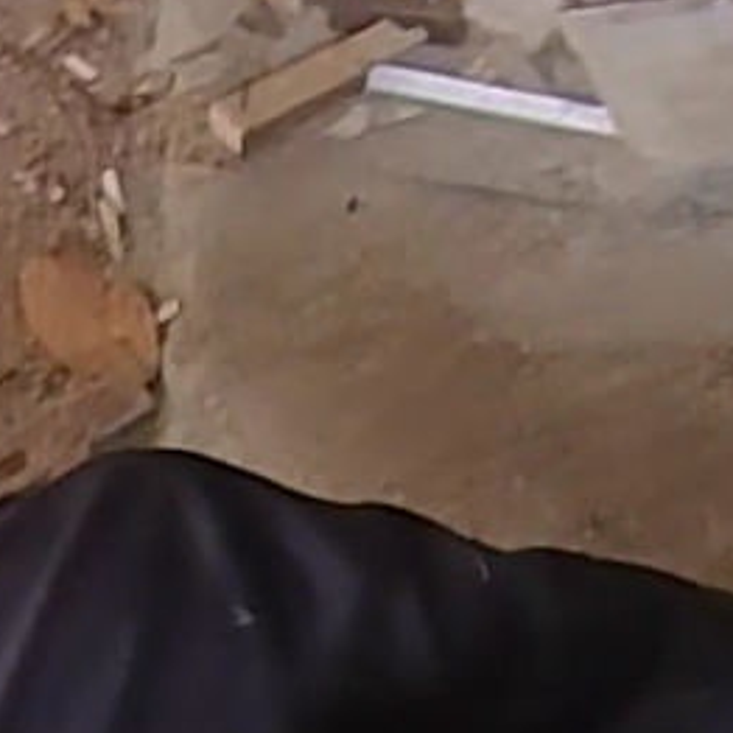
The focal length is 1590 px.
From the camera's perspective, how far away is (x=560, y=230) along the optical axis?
88.9cm

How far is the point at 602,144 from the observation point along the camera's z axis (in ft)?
3.017

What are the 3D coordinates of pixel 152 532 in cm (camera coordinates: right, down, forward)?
(-6.3, 4.8, 47.6)

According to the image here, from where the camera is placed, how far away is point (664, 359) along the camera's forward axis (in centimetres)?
84.0

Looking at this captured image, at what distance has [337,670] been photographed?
483 mm

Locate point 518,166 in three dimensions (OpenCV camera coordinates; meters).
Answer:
(0.089, -0.116, 0.912)

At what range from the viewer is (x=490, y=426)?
0.811 metres

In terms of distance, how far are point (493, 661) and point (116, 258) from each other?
451 millimetres

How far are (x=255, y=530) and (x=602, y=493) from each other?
0.342 meters

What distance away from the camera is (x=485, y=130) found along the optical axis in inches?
36.67

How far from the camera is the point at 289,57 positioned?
36.79 inches

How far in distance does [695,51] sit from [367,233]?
23.9 cm

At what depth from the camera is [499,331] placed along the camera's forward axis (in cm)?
84.4

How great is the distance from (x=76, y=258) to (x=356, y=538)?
0.422 metres

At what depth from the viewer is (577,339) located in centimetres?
84.4

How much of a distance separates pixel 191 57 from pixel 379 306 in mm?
217

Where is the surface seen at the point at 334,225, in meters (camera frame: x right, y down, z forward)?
(-0.018, -0.079, 0.882)

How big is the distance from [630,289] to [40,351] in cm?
32.2
